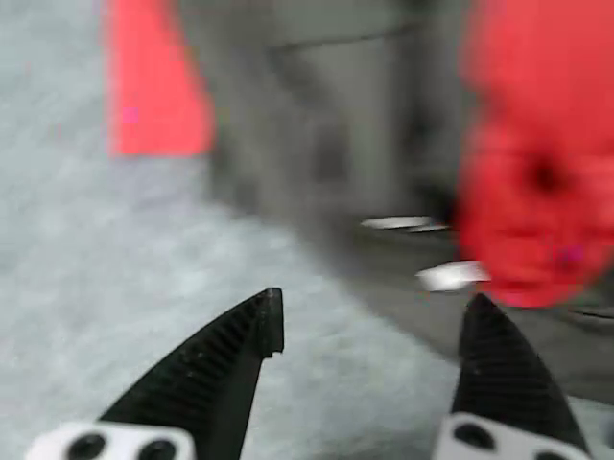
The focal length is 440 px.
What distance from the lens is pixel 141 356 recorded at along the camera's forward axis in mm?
209

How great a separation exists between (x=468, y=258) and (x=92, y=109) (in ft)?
0.587

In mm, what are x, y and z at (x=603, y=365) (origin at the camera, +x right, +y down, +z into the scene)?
(149, 68, 211)

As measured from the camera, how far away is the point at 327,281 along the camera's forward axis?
20.3 cm

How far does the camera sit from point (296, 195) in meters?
0.195

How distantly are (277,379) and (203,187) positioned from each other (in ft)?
0.319

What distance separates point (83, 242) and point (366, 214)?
0.425 ft

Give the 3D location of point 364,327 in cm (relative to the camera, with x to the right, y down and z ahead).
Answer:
(3.2, 4.8, 20.8)

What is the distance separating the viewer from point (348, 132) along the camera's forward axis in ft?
0.623

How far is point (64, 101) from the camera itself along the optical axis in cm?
18.8

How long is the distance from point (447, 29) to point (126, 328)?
19.5cm

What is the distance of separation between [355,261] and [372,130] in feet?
0.194

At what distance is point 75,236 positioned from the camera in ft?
0.655

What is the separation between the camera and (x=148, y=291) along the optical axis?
20.4 centimetres

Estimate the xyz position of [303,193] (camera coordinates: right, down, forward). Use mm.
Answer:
(3, -15, 195)

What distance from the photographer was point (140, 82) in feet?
0.613

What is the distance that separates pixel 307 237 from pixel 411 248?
0.157ft

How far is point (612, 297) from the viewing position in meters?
0.202
